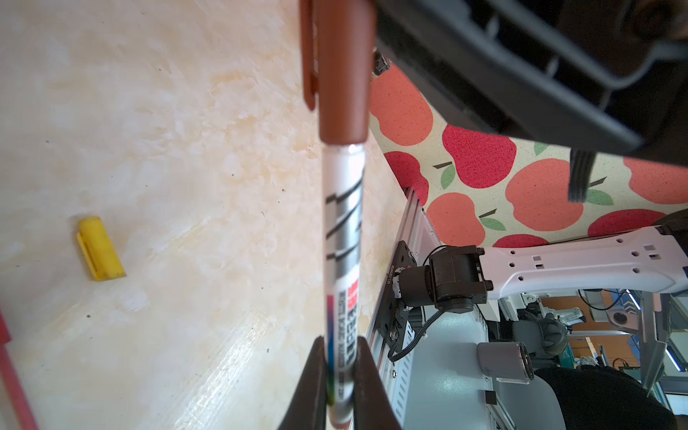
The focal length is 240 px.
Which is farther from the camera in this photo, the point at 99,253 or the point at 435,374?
the point at 435,374

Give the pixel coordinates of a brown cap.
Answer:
(340, 74)

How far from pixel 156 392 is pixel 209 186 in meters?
0.153

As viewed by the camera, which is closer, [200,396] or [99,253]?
[99,253]

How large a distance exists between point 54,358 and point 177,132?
0.561ft

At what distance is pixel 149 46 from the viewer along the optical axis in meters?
0.226

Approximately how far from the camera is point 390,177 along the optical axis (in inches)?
22.81

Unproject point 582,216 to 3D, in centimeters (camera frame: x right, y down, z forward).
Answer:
(56.7, 1.5, 55.9)

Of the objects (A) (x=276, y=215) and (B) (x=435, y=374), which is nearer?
(A) (x=276, y=215)

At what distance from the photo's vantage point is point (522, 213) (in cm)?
60.4

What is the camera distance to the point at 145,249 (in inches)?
7.14

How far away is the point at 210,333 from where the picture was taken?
198 mm

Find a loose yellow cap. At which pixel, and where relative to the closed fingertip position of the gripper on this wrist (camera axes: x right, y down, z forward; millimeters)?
(99, 248), offset (-154, -27, 61)

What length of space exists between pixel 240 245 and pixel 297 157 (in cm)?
15.2

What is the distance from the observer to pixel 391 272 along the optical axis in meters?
0.444

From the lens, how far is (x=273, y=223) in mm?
278

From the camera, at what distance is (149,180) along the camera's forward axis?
0.196 metres

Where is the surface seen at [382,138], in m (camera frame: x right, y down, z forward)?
(0.116, -0.175, 0.637)

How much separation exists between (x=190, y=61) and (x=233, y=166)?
0.368 ft
